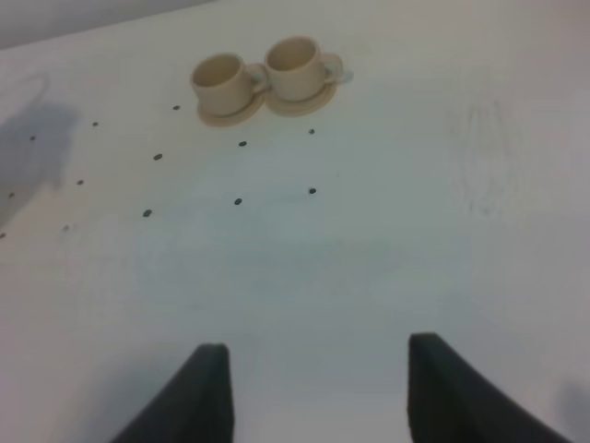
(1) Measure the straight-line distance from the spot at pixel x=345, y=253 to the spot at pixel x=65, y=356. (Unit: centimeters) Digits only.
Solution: 21.0
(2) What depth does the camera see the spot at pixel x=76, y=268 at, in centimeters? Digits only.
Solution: 45.0
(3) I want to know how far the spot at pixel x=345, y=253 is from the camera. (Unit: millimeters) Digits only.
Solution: 398
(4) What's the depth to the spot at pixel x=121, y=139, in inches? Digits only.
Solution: 21.5
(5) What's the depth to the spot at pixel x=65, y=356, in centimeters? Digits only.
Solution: 39.9
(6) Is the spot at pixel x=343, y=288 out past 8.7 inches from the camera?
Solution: yes
